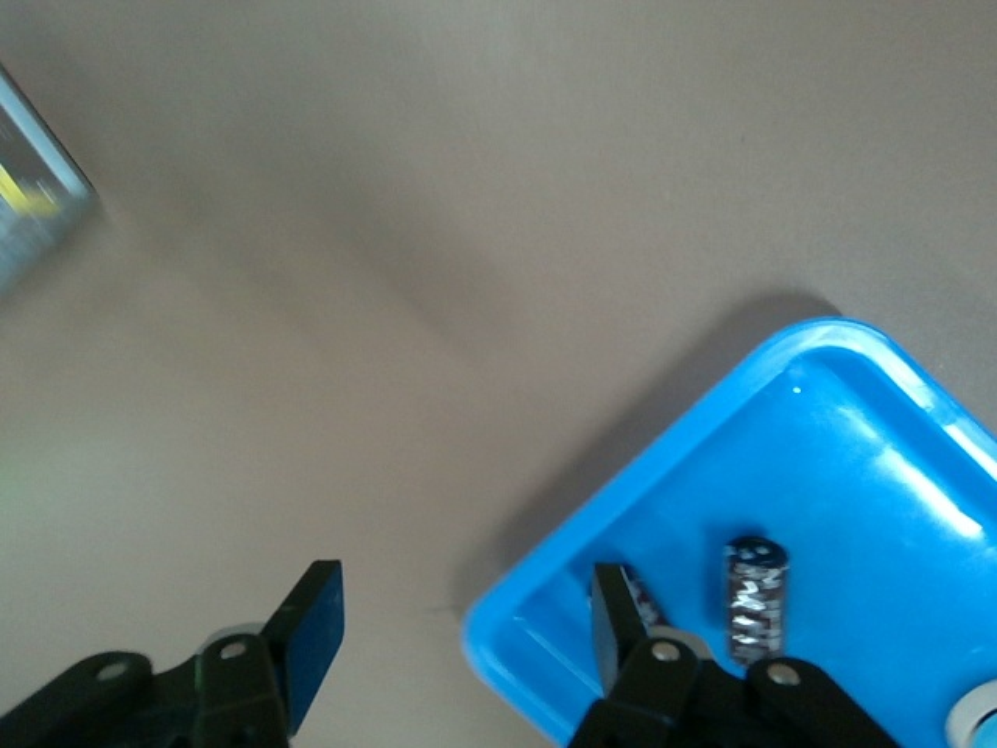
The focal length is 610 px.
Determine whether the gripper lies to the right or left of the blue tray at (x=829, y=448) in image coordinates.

left

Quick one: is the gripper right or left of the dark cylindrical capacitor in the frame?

left

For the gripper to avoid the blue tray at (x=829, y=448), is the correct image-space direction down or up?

down

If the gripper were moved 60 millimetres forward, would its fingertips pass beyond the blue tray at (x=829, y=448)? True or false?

False

